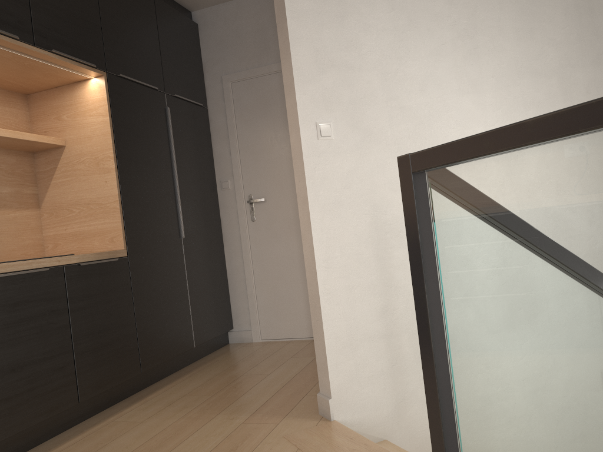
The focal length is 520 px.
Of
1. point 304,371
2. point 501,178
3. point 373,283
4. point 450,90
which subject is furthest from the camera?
point 304,371

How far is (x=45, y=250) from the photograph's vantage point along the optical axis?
324 centimetres

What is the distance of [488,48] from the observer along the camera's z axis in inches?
110

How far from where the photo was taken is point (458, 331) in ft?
4.11

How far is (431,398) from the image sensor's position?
1.33m

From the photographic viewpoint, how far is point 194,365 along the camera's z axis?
3583mm

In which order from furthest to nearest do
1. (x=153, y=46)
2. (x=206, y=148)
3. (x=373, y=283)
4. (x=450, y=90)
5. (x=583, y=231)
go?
(x=206, y=148), (x=153, y=46), (x=450, y=90), (x=373, y=283), (x=583, y=231)

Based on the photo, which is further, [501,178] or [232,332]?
[232,332]

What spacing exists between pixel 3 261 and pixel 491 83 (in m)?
2.87

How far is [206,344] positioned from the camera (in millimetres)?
3880

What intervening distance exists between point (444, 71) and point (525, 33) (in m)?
0.66

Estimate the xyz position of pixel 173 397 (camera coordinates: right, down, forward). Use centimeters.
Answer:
(-71, 95, 290)

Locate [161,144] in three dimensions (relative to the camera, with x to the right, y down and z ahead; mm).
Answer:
(-947, -550, 3522)

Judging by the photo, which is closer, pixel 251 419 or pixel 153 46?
pixel 251 419

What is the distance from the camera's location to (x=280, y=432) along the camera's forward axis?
2.21 metres

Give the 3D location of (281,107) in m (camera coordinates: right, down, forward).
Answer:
(-0.15, -0.91, 4.01)

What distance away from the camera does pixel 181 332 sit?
349cm

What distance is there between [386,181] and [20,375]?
186 cm

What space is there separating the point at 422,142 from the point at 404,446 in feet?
4.75

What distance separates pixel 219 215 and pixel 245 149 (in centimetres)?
57

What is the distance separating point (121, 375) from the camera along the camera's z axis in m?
2.90

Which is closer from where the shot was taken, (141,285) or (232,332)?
(141,285)

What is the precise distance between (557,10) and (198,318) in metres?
3.02
